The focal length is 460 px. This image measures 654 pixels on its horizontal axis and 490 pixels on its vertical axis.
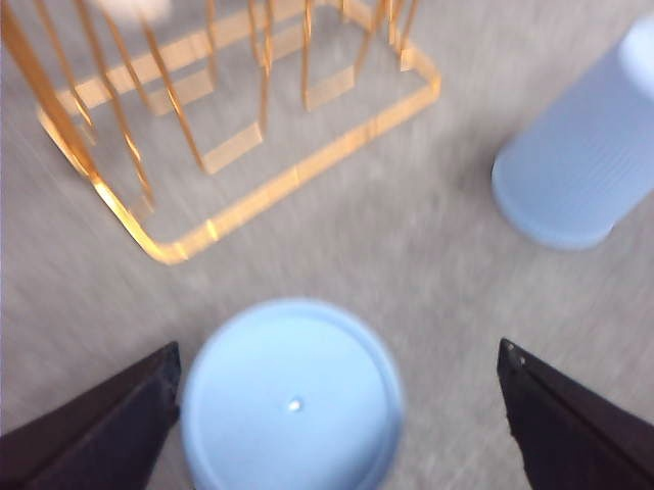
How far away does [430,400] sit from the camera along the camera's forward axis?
234mm

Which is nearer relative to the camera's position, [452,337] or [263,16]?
[452,337]

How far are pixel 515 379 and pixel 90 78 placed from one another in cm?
30.7

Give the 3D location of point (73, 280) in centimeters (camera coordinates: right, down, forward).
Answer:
(-13.6, 1.8, 23.8)

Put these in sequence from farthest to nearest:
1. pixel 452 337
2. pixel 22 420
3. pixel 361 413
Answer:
pixel 452 337, pixel 22 420, pixel 361 413

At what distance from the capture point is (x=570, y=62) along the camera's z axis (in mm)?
363

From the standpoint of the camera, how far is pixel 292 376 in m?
0.122

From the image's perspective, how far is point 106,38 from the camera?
315 mm

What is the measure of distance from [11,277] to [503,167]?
282 millimetres

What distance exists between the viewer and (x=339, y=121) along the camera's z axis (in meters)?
0.307

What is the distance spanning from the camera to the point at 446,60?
0.347 m

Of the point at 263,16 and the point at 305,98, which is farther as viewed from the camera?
the point at 263,16

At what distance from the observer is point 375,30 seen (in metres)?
0.351

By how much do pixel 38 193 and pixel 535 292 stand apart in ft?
0.936

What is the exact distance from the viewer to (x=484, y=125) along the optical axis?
1.060 ft

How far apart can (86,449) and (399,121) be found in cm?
27.4

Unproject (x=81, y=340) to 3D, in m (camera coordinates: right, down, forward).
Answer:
(-0.125, 0.046, 0.225)

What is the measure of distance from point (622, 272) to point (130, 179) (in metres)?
0.297

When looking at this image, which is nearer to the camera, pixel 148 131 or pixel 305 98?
pixel 148 131

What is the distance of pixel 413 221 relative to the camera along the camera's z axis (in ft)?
0.922

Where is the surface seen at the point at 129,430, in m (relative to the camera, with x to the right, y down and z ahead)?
(-0.043, 0.038, 0.096)

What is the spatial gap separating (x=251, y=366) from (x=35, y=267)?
0.178 metres

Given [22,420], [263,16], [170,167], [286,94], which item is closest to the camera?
[22,420]
